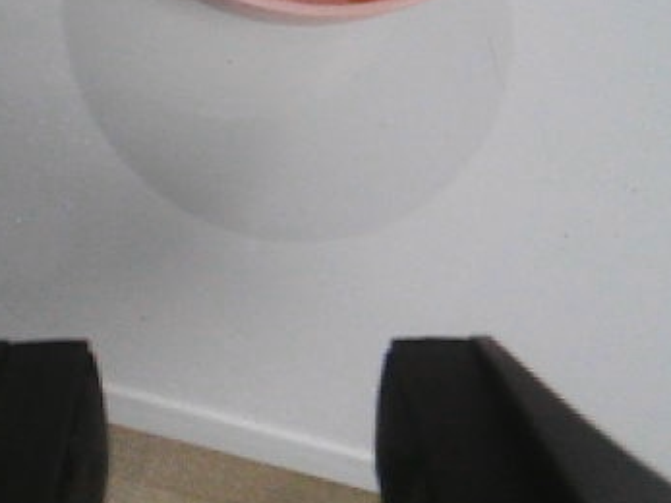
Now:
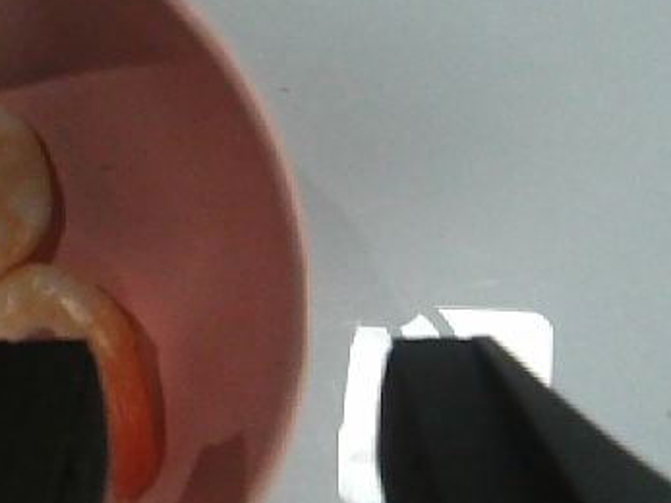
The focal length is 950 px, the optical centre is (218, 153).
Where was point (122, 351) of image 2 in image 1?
out of view
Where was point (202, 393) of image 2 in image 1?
out of view
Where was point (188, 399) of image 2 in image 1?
out of view
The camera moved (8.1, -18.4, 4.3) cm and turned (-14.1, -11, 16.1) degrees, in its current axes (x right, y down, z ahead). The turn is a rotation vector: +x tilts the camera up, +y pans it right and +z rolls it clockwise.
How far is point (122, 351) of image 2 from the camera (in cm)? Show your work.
Same point in image 1: out of view, so can't triangulate
Depth by eye: about 19.4 cm
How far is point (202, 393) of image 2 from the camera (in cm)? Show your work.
Same point in image 1: out of view, so can't triangulate
Depth by eye: about 17.6 cm
